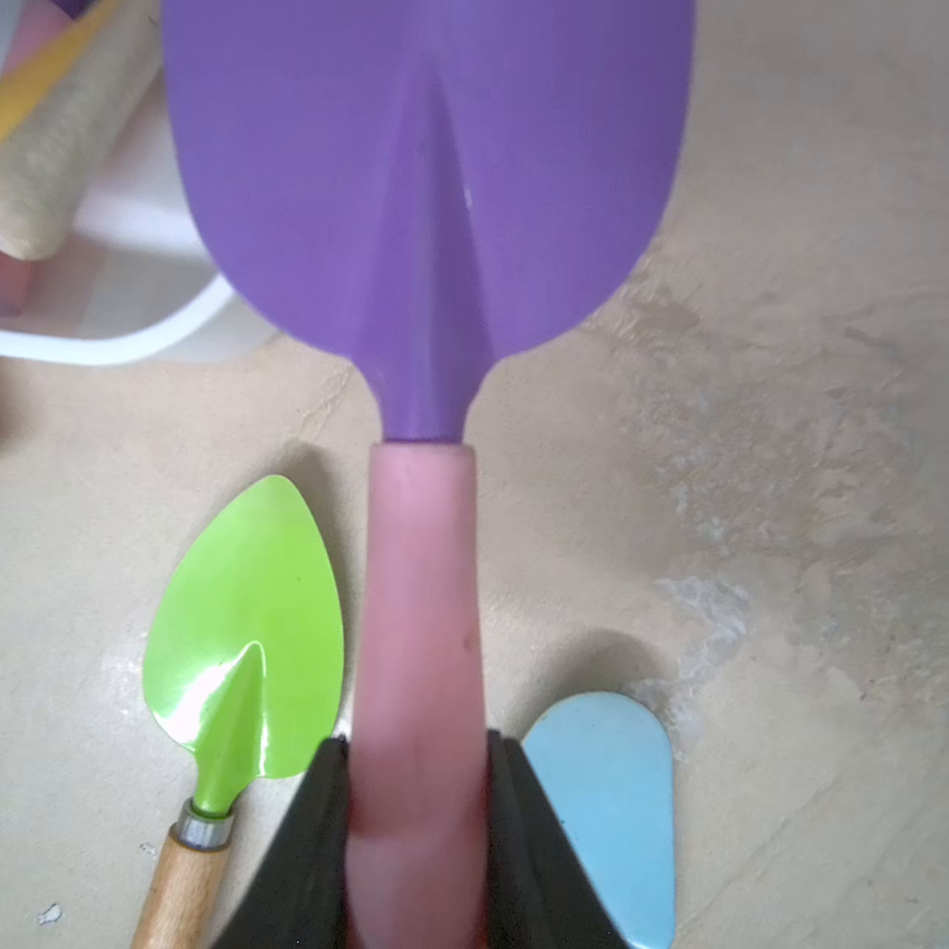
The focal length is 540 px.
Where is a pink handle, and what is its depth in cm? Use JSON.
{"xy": [419, 697], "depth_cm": 7.3}
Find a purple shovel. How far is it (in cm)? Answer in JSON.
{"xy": [429, 156], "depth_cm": 7.8}
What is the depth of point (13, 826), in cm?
20.8
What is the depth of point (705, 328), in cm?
18.5
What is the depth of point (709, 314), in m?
0.185
